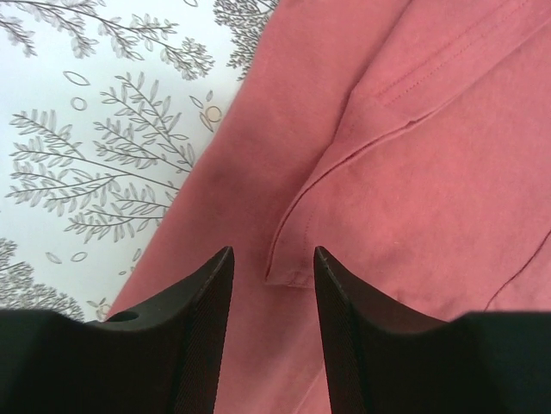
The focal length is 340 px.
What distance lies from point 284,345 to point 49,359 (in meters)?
0.155

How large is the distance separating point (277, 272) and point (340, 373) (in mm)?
80

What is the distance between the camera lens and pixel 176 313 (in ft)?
0.250

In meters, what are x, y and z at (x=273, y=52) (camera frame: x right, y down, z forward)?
(-0.001, -0.074, 0.157)

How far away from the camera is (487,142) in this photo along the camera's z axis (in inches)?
6.76

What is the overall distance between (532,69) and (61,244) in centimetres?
25.0

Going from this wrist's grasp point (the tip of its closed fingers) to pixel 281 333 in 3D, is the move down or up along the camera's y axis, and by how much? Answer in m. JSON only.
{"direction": "down", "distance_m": 0.044}

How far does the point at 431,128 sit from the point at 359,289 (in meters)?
0.107

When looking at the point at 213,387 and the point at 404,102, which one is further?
the point at 404,102

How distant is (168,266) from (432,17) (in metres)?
0.175

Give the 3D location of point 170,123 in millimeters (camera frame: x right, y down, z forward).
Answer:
(-50, -41, 159)

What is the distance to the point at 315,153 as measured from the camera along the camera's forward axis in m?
0.162

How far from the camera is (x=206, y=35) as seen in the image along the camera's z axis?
0.511 feet

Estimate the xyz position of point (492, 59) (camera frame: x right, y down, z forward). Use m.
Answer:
(0.107, -0.075, 0.165)

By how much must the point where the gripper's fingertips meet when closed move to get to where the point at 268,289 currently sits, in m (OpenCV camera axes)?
(-0.002, 0.020, 0.019)

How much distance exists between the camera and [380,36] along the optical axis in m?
0.161

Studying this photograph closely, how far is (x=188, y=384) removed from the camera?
2.88 inches

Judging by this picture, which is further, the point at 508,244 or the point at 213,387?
the point at 508,244

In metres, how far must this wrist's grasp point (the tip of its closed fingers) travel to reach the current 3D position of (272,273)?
0.015

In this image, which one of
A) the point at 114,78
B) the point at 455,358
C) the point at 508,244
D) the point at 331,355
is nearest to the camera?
the point at 455,358

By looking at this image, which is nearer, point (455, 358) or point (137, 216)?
point (455, 358)

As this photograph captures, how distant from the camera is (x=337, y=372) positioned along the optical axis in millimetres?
86

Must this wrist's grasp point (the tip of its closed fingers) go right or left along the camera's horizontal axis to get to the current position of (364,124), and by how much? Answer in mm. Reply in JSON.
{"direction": "right", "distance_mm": 41}

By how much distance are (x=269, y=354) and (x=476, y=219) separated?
0.424 ft

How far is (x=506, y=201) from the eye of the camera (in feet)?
0.578

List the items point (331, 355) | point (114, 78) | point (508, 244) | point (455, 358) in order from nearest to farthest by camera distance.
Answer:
point (455, 358)
point (331, 355)
point (114, 78)
point (508, 244)

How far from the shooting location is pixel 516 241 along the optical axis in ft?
0.588
